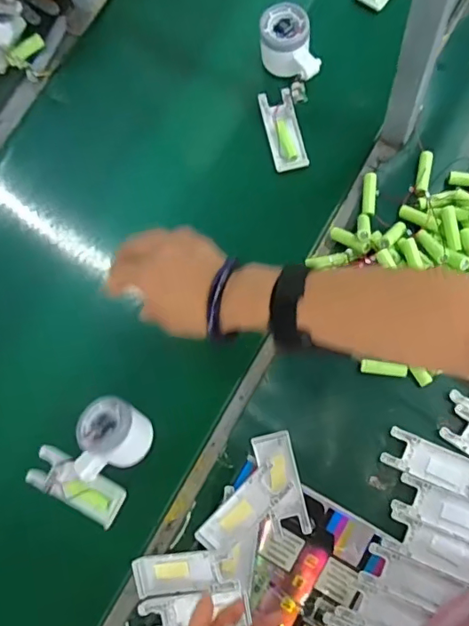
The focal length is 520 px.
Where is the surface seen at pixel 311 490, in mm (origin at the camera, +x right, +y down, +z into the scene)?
(81, 186, 516)

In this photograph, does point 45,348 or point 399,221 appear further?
point 45,348

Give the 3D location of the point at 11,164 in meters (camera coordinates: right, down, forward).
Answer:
(-0.272, -0.179, 0.708)

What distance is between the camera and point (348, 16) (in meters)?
0.730

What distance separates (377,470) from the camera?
1.681ft

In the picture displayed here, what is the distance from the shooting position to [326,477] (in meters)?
0.518

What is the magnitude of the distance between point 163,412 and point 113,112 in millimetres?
387

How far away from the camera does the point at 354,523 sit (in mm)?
498

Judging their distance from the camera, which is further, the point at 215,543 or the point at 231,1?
the point at 231,1

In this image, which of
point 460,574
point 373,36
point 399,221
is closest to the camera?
point 460,574

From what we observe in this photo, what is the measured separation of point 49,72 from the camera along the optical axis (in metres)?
0.728

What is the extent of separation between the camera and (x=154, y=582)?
19.79 inches

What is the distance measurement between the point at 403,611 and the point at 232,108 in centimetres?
60.3

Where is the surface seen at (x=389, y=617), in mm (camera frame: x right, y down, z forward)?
(152, 300, 463)

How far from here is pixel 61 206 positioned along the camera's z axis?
0.697m

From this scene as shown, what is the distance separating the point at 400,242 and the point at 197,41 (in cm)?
36.8

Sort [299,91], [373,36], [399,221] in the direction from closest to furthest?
[399,221], [299,91], [373,36]

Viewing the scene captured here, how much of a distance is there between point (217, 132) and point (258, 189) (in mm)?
89

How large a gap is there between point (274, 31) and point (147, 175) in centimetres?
22.8

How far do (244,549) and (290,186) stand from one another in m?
0.426

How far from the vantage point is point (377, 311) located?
0.355m

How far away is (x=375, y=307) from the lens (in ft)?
1.164

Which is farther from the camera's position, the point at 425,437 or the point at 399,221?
the point at 399,221
